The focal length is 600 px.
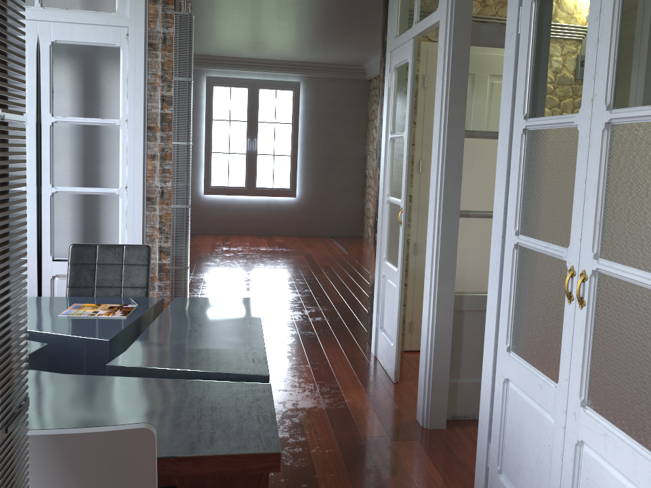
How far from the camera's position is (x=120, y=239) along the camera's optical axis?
3831 millimetres

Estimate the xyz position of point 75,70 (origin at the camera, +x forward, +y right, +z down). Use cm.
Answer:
(395, -166, -116)

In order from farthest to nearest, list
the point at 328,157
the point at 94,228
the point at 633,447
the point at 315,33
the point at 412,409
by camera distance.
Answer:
1. the point at 328,157
2. the point at 315,33
3. the point at 94,228
4. the point at 412,409
5. the point at 633,447

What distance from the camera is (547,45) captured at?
205cm

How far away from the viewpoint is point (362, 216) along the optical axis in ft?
35.3

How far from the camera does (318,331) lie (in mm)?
4991

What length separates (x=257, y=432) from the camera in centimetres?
173

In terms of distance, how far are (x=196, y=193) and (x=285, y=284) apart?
4.21 metres

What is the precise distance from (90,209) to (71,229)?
0.19 meters

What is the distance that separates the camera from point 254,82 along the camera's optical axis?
10.0 m

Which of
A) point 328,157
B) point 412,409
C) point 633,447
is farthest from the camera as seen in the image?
point 328,157

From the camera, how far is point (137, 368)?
2210mm

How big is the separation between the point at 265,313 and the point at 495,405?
10.8 feet

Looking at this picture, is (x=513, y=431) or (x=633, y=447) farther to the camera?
(x=513, y=431)

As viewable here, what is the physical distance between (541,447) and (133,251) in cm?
226

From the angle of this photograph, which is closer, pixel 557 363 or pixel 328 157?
pixel 557 363

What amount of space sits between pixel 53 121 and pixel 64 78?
46 cm

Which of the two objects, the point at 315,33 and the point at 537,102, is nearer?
the point at 537,102

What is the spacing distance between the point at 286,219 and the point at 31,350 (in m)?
8.29

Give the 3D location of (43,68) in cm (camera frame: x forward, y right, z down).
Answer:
(360, -170, -106)

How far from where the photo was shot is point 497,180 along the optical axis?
2.38m

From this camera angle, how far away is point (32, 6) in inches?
140

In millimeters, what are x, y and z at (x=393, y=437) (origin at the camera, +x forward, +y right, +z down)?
(3179, 357, 1009)
